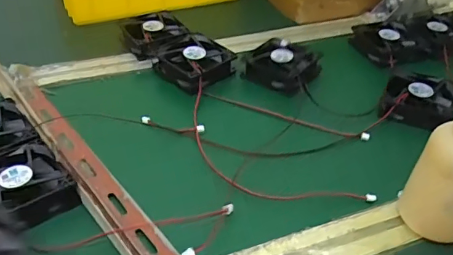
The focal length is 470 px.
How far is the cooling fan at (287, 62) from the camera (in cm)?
60.7
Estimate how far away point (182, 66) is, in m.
0.589
